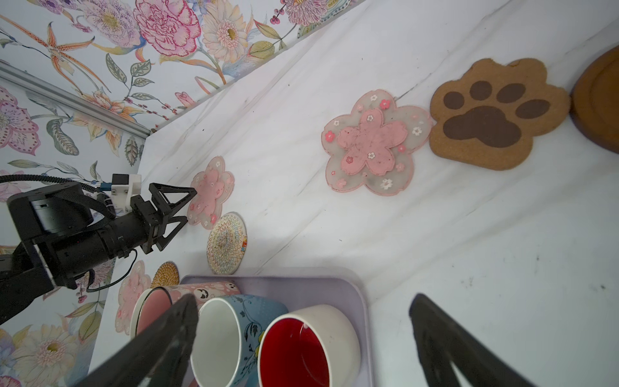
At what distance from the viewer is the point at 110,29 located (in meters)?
0.493

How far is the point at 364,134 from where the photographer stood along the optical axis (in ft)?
1.043

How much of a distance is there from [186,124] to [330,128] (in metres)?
0.485

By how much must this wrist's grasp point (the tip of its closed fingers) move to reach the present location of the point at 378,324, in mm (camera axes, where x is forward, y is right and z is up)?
(150, 89, -99)

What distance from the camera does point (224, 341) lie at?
269 millimetres

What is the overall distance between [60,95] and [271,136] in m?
0.698

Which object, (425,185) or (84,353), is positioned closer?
(425,185)

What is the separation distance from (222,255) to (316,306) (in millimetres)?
220

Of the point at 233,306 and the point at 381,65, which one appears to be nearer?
the point at 233,306

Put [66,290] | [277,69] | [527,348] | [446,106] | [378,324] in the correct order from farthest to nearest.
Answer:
[66,290] → [277,69] → [446,106] → [378,324] → [527,348]

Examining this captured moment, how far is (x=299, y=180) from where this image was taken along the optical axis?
36.0 cm

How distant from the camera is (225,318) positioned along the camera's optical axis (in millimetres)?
270

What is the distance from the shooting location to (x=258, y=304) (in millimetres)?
256

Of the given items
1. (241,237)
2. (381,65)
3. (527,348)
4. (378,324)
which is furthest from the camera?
(241,237)

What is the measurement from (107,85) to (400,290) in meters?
0.868

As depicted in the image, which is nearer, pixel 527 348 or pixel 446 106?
pixel 527 348

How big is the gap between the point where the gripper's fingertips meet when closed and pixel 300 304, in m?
0.227

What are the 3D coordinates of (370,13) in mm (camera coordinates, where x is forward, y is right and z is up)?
(378, 121, 278)

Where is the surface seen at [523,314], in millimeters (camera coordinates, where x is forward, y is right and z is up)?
(189, 194, -108)

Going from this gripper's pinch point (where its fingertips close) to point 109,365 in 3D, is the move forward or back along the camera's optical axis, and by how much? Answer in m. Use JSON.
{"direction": "back", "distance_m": 0.034}

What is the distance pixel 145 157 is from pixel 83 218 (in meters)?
0.483

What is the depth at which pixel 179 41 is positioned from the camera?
517 mm

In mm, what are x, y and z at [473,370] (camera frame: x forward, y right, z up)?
(62, 49, -50)

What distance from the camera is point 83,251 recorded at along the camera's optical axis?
0.315 metres

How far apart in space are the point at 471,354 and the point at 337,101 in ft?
1.142

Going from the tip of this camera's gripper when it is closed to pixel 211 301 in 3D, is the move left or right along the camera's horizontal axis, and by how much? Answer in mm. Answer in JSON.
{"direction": "left", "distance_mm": 100}

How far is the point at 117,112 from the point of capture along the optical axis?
73.1cm
